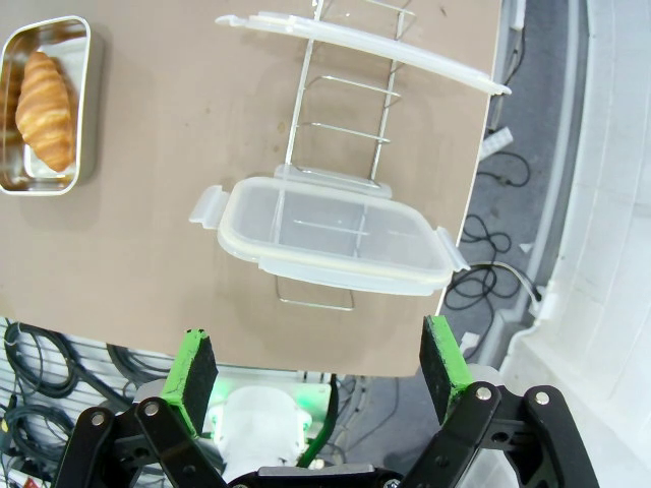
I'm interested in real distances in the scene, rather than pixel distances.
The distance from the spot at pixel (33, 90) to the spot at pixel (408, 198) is 429 mm.
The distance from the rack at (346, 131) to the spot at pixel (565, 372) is 1459 mm.
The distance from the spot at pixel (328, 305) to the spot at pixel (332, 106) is 222 mm.
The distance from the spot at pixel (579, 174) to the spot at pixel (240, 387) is 1536 mm.
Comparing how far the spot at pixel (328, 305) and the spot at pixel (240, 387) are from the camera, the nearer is the spot at pixel (328, 305).
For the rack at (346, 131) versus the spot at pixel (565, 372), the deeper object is the spot at pixel (565, 372).
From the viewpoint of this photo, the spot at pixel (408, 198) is 408 mm away.
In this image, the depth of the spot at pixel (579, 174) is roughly 1305 mm.
